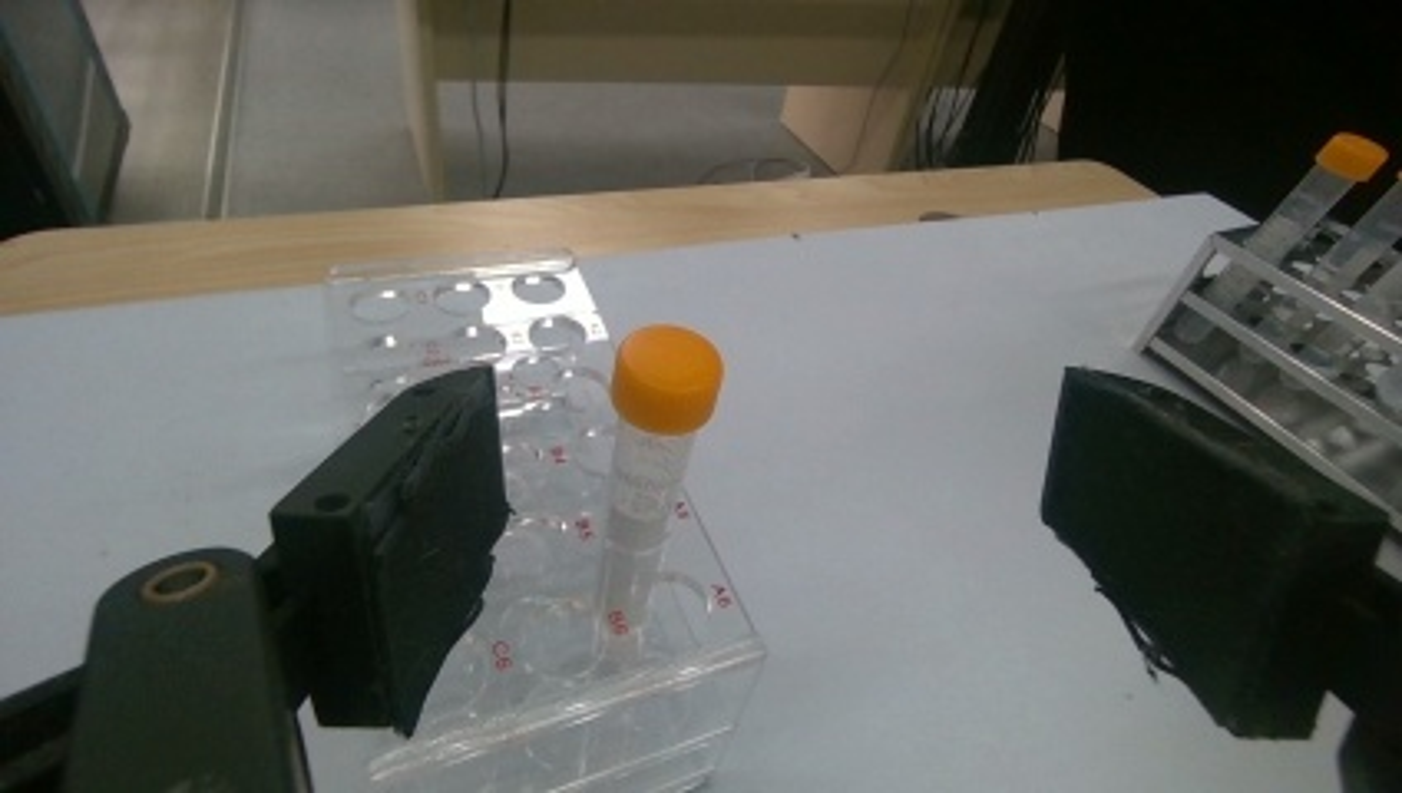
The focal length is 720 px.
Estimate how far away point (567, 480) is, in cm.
17.7
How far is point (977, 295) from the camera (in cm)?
41.0
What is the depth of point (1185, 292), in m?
0.362
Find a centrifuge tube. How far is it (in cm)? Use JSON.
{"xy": [669, 371], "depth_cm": 13.5}
